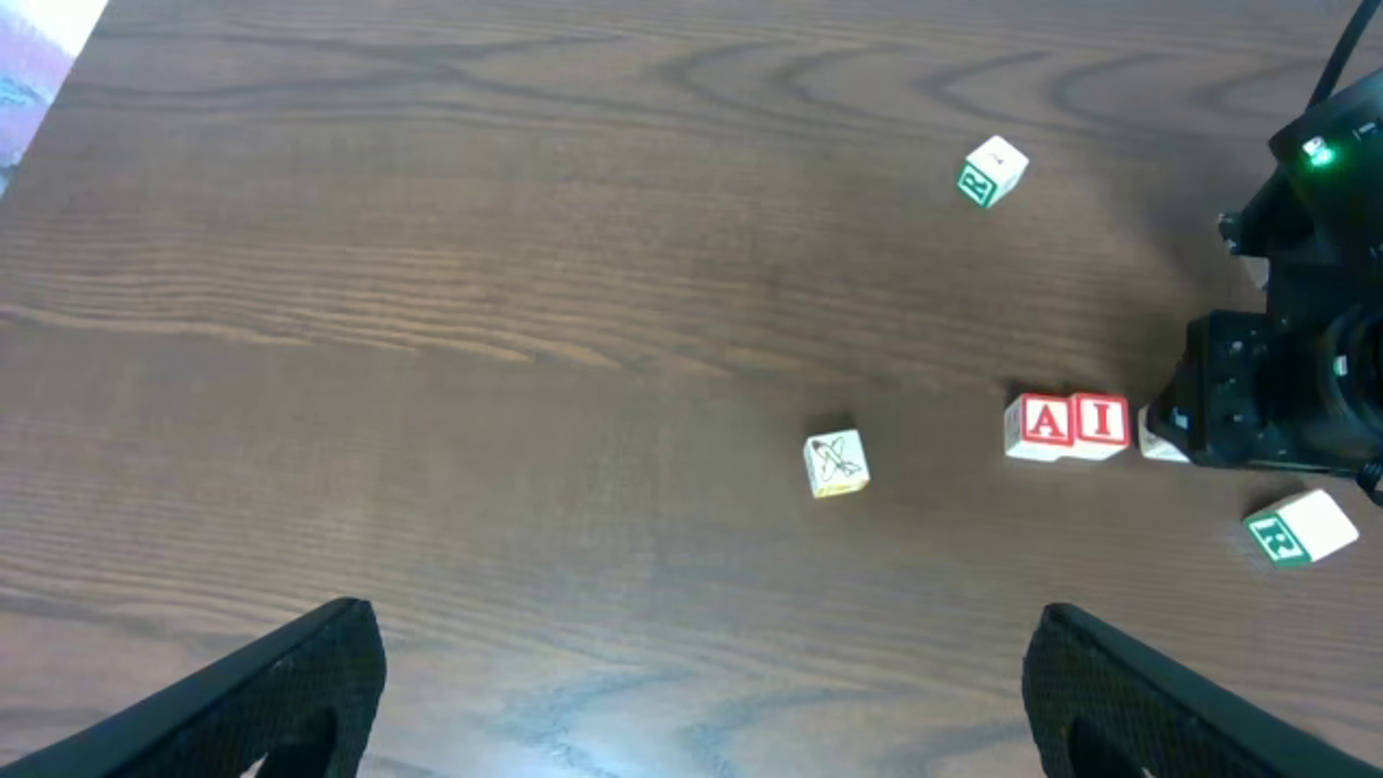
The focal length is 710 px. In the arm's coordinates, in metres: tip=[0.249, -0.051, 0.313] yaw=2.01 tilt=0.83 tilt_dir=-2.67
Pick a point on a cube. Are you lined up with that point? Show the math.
Cube: pixel (1304, 530)
Going straight down, the gripper lands at: (716, 660)
Error right in the image ≈ 0.316 m
Error up in the image ≈ 0.065 m
Image right, in the arm's axes = (cos(yaw), sin(yaw)) = (cos(2.01), sin(2.01)) = (-0.425, 0.905)
Image up, in the arm's axes = (-sin(yaw), cos(yaw)) = (-0.905, -0.425)
Move = error right × image right + error up × image up = 0.316 × (-0.425, 0.905) + 0.065 × (-0.905, -0.425) = (-0.193, 0.258) m
New position = tip + move = (0.249, -0.051) + (-0.193, 0.258) = (0.056, 0.207) m
Distance to move = √((-0.193)² + 0.258²) = 0.322 m
Lined up (within 0.02 m)? 0.322 ≥ 0.02, so no
